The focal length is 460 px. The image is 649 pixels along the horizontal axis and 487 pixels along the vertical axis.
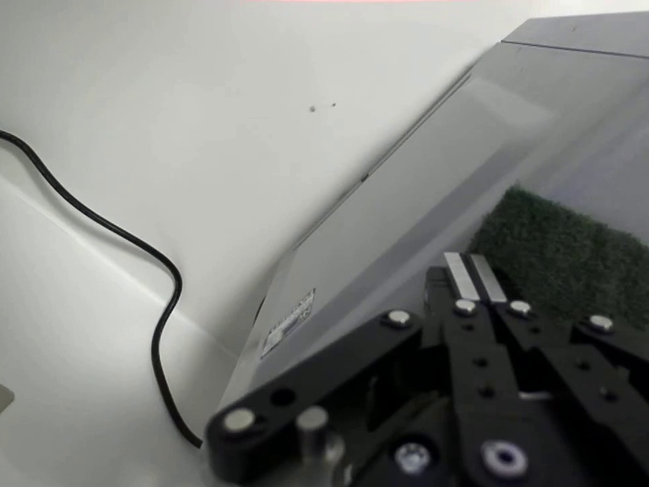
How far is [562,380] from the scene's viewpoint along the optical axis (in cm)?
8.9

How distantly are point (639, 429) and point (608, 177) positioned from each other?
0.330 ft

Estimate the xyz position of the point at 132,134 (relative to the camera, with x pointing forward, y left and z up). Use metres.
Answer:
(0.422, 0.168, 0.096)

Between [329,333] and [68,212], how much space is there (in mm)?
356

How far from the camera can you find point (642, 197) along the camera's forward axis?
147 mm

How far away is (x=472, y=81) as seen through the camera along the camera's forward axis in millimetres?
323

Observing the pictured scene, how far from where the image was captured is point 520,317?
123mm

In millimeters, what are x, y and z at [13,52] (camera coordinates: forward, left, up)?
(401, 254, 157)

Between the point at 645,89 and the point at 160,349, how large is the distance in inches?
17.20

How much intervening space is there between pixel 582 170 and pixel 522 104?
0.231ft

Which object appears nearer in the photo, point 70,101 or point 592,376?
point 592,376

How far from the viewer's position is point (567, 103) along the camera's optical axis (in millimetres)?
172

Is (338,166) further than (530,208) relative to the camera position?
Yes

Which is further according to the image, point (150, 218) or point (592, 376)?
point (150, 218)

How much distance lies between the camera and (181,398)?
437 mm

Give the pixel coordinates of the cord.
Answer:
(68,197)

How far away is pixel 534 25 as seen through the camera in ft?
0.991

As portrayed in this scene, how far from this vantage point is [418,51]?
36.9 centimetres
